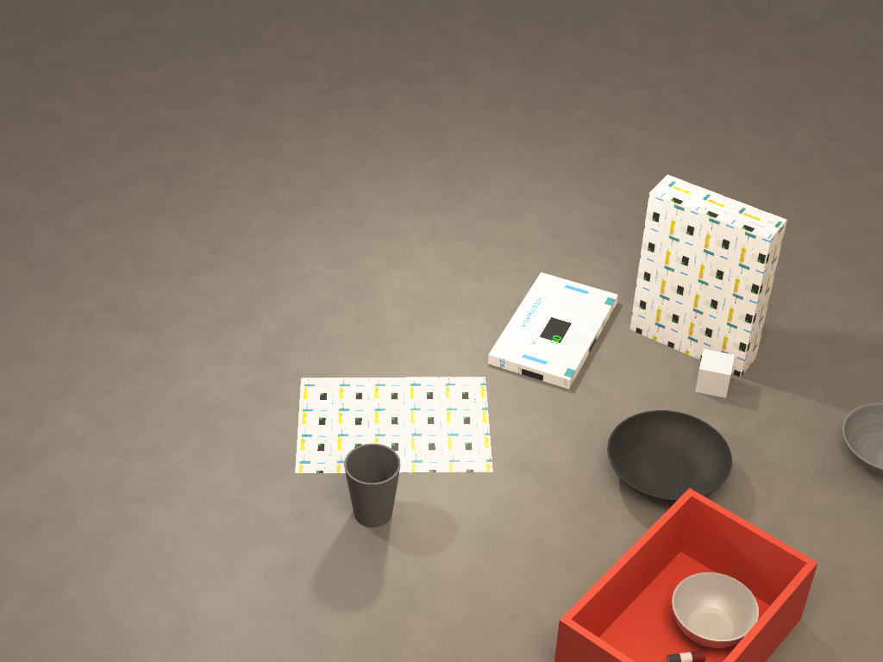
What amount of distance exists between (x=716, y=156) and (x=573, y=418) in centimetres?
80.9

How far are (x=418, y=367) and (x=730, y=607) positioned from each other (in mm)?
654

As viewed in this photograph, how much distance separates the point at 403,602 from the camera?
6.457 feet

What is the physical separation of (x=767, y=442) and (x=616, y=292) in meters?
0.41

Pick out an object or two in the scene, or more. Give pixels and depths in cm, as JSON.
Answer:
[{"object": "box", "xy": [553, 330], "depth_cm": 237.3}, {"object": "block", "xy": [714, 373], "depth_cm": 226.5}]

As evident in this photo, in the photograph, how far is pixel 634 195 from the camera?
270.5 centimetres

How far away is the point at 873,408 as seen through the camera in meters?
2.22

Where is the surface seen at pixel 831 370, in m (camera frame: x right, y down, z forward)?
(0.639, 0.064, 2.346)

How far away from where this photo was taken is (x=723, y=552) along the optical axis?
6.506ft

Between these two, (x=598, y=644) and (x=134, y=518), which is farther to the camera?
(x=134, y=518)

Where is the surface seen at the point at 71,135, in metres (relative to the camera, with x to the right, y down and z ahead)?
(-0.728, -0.384, 2.815)

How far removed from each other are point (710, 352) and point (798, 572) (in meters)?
0.51

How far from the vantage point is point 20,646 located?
190.0 centimetres

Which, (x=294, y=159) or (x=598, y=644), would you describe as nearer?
(x=598, y=644)

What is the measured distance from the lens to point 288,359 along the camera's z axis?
2338 millimetres

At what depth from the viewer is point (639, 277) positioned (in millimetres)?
2334

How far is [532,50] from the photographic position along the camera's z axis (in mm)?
3103

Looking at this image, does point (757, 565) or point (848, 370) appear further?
point (848, 370)
